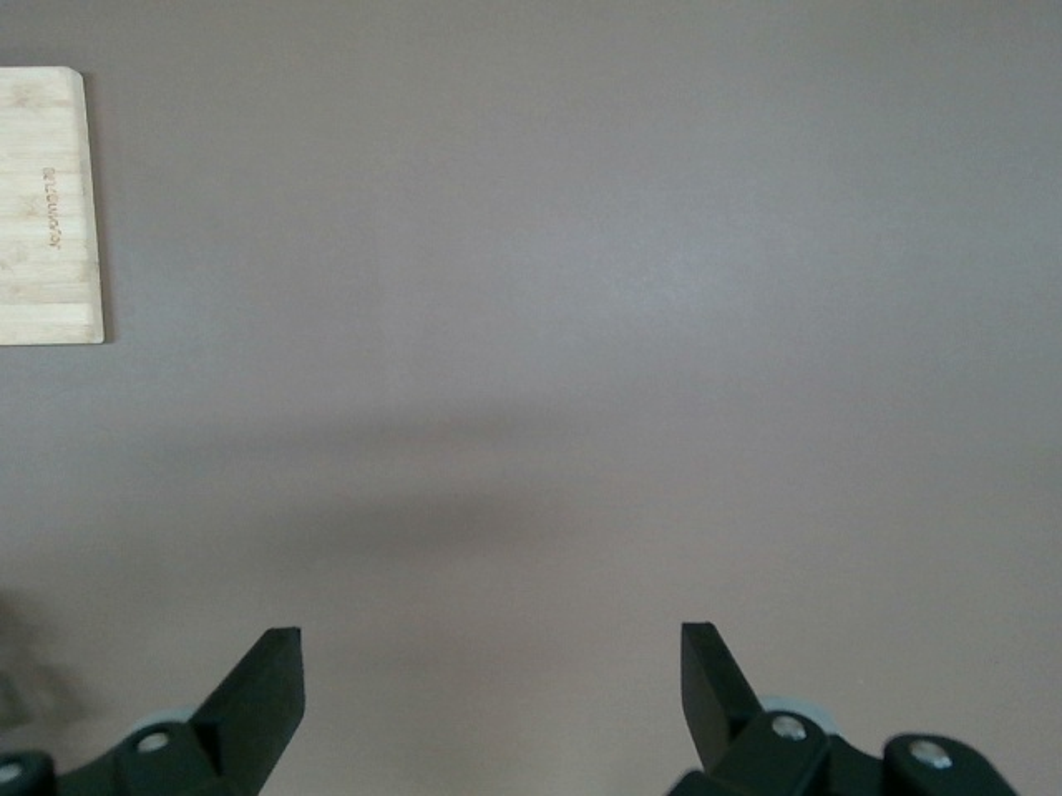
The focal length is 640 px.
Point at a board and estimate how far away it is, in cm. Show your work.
Location: (50, 256)
Endpoints: (52, 67), (52, 344)
Apparent size = 344 - 67 = 277 px
True size ~ 24.1 cm
Depth = focal length * true size / apparent size = 640 * 24.1 / 277 = 55.7 cm
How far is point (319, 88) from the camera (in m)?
0.56
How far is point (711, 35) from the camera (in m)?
0.55
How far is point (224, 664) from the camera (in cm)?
61.7
